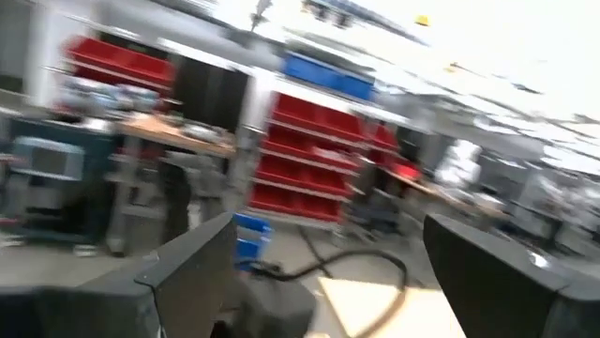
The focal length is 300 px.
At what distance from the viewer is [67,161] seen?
6.618 ft

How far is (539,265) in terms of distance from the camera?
6.7 cm

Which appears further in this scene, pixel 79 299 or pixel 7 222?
pixel 7 222

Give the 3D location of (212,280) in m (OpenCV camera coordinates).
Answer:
(-0.025, 0.031, 0.085)

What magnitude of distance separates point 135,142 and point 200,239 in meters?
2.50

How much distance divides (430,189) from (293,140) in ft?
5.22

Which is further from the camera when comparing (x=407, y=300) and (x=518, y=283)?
(x=407, y=300)

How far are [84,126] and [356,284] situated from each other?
214.5 cm

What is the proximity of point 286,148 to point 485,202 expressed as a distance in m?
2.17

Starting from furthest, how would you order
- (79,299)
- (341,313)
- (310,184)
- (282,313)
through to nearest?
1. (310,184)
2. (341,313)
3. (282,313)
4. (79,299)

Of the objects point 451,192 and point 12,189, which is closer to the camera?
point 12,189

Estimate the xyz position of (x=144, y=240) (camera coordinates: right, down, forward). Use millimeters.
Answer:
(-1293, 585, 2473)

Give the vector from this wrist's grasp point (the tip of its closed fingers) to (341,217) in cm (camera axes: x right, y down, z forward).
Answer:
(47.1, 55.5, 353.6)

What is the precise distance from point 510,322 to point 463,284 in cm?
1.6

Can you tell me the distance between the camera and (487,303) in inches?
2.94

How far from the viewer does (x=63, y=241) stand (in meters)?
2.17

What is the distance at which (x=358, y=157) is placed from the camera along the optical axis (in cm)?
367.5

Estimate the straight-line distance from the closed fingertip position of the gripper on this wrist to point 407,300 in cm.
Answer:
108.0

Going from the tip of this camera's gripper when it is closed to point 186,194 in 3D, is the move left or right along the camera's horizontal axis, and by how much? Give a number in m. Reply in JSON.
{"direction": "left", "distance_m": 0.156}

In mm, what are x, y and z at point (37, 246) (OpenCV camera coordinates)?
(-1819, 529, 2060)

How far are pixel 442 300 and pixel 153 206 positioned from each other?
2.25 m

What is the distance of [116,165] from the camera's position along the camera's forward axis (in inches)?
90.04

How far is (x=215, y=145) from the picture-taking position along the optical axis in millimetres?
2331

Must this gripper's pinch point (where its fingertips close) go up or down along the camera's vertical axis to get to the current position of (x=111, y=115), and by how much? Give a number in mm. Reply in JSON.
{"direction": "up", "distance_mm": 426}

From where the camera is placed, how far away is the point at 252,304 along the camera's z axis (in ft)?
0.86

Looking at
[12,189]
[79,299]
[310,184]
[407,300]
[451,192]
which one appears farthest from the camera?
[310,184]

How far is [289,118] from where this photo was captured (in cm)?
336.7
